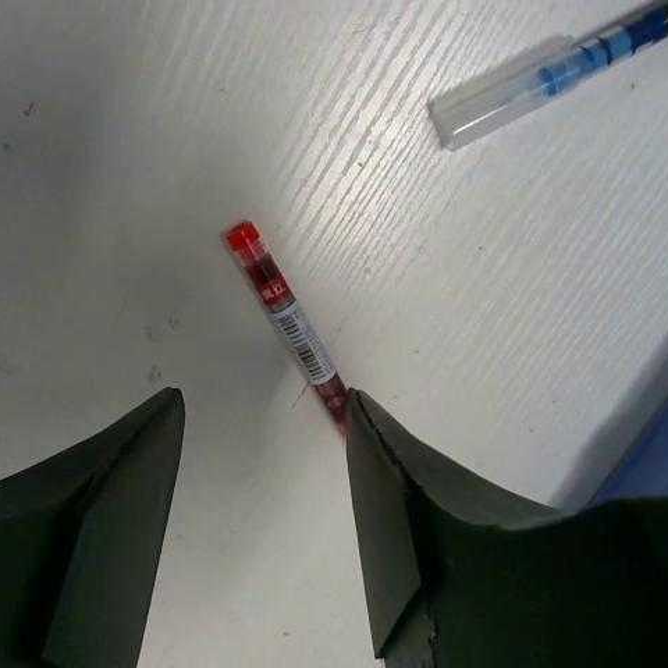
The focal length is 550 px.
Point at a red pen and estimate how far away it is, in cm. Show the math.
Position in the image: (288, 329)
Edge pixels: (278, 335), (307, 318)
Apparent size = √((307 - 278)² + (335 - 318)²) = 34 px
Physical size ≈ 1.1 cm
Depth = focal length × physical size / apparent size = 550 × 1.1 / 34 = 17.8 cm
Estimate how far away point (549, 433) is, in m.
0.215
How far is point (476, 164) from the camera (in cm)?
17.1
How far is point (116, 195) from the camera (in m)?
0.164
